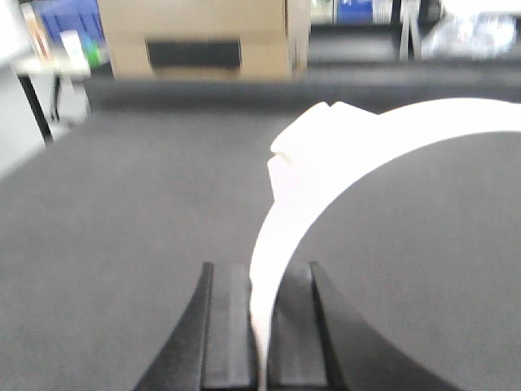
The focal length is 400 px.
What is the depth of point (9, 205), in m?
0.732
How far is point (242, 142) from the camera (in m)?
0.841
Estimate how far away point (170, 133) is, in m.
0.909
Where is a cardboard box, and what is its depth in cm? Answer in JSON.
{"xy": [217, 40], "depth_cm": 91.6}
